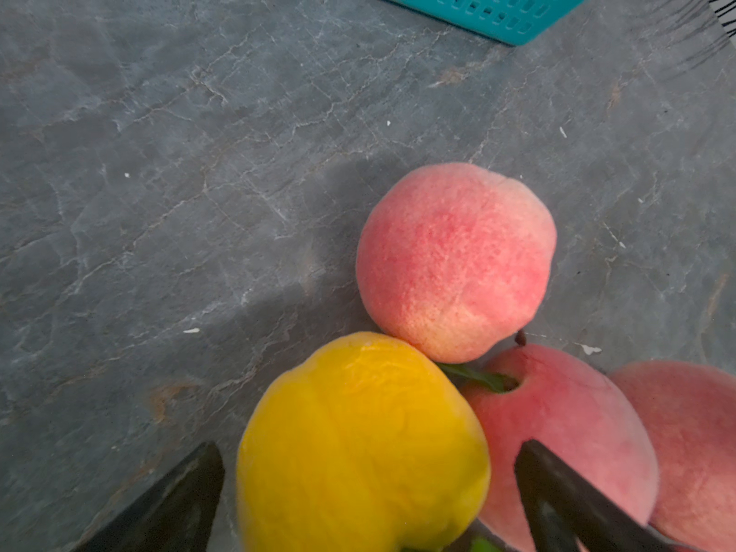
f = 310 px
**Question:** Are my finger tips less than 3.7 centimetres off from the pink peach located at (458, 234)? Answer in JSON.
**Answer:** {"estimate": false}

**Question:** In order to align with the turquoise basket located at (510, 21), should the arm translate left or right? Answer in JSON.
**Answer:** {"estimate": "right"}

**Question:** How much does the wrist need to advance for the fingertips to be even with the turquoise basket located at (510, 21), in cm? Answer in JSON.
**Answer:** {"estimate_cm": 20.7}

